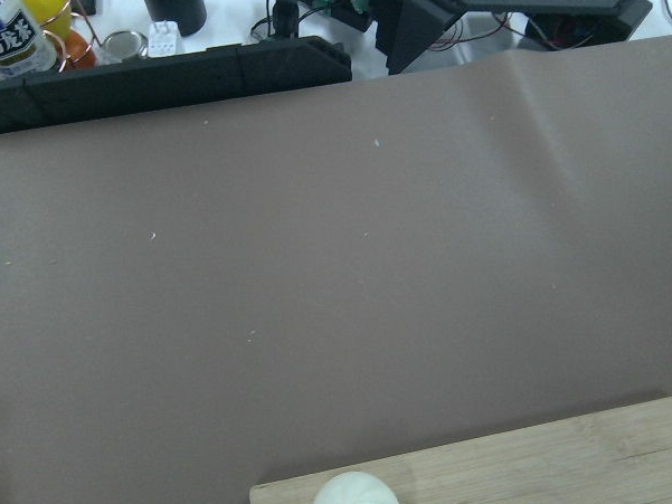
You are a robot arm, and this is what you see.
Give me the range from the camera to the surface at column 276, row 230. Answer in cm. A rough figure will do. Maybe 45cm.
Range to the surface at column 256, row 122 in cm? A rough figure will do. The surface at column 256, row 122 sits about 49cm away.
How far off is the surface at column 63, row 363 from the surface at column 36, row 277 in cm? A rough figure will do. Roughly 8cm in a straight line.
